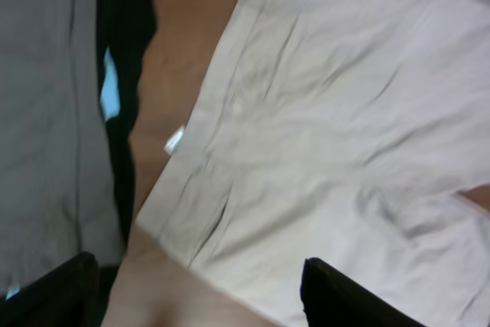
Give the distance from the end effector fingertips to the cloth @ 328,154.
My estimate: 0.40 m.
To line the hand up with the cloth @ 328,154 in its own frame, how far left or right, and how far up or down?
The gripper should go 0.19 m right and 0.11 m down.
